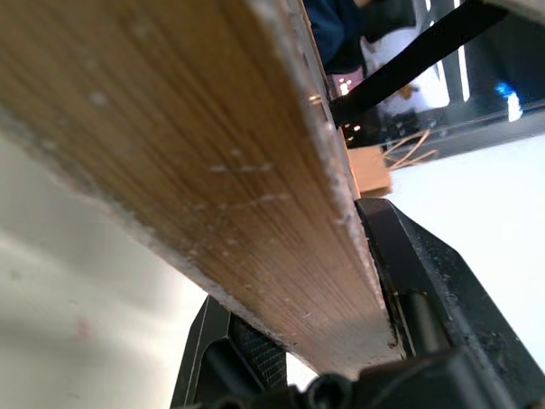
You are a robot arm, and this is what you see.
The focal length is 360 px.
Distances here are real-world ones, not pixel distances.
Please estimate how far pixel (224,366) lies from pixel (114,74). Answer: approximately 0.06 m
Pixel (114,74) and pixel (224,366): which one is nearer to the camera? Answer: pixel (114,74)
Depth of pixel (110,149) from the viewer? Answer: approximately 0.05 m
Work out how far pixel (345,407) is from the camera's viewpoint. Answer: approximately 0.05 m
For this image, determine the depth of pixel (213,213). Answer: approximately 0.06 m
Let me know the depth of pixel (287,227). Answer: approximately 0.07 m
